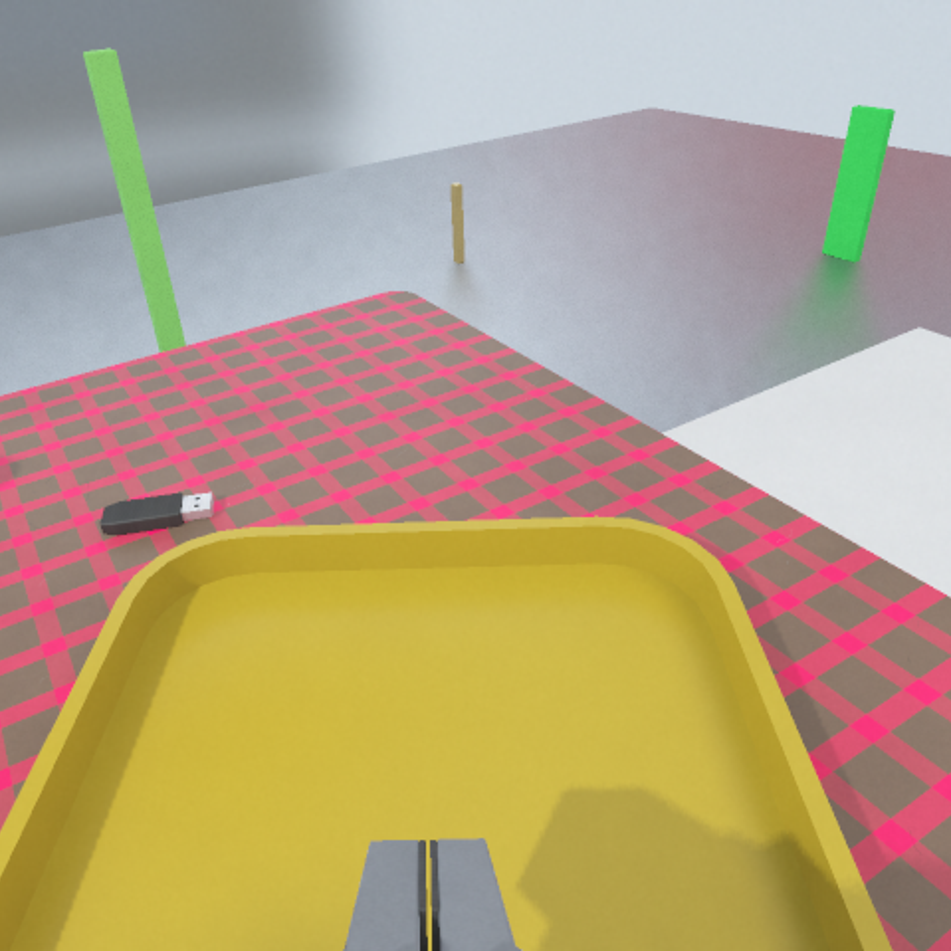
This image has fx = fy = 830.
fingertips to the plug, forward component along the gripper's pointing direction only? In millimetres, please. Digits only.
186
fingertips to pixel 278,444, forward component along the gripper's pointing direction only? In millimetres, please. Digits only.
242
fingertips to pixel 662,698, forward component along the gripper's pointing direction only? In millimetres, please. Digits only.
93
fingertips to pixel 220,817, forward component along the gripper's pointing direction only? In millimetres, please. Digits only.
67
